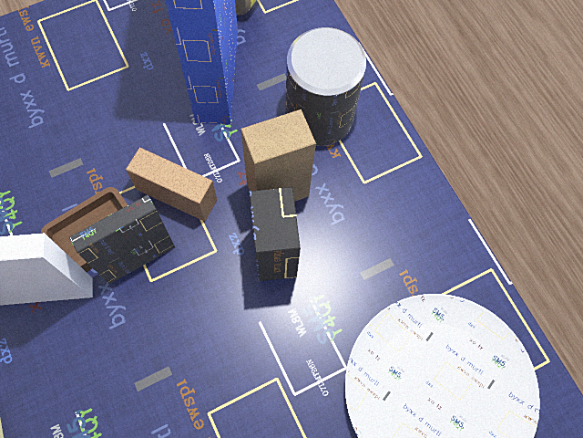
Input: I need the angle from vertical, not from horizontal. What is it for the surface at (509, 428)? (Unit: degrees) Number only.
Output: 64
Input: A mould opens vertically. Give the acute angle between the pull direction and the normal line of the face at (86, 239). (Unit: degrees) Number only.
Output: 1
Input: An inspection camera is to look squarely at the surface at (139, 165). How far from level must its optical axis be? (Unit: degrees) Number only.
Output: 90
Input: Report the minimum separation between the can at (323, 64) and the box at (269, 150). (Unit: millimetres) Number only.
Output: 28
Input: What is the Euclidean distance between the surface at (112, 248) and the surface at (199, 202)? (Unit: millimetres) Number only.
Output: 93
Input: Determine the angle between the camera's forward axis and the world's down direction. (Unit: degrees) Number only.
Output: 20
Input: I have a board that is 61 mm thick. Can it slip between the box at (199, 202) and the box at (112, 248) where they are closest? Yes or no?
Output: No
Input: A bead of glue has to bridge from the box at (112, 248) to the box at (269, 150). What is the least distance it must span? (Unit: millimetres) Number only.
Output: 90
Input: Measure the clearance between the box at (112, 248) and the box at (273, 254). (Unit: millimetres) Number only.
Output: 79
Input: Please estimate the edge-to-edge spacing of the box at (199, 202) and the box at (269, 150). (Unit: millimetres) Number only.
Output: 35
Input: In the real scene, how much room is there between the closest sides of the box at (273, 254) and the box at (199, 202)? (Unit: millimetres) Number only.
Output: 46
